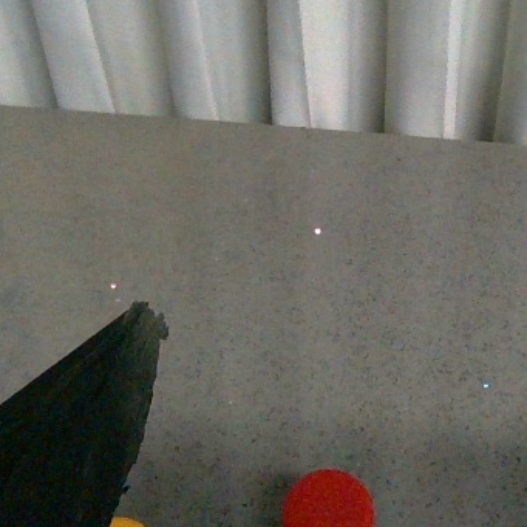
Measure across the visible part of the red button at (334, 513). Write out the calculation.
True span ≈ 3.6 cm
Edges: (282, 513), (374, 513)
Apparent span = 374 − 282 = 92 px
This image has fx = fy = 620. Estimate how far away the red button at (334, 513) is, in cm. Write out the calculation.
Distance = focal length × true span ÷ apparent span = 620 × 3.6 ÷ 92 = 24.3 cm
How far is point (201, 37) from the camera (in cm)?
68.0
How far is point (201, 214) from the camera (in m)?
0.56
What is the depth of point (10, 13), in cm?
71.5
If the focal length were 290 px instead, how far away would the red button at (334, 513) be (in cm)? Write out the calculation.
Distance = focal length × true span ÷ apparent span = 290 × 3.6 ÷ 92 = 11.3 cm
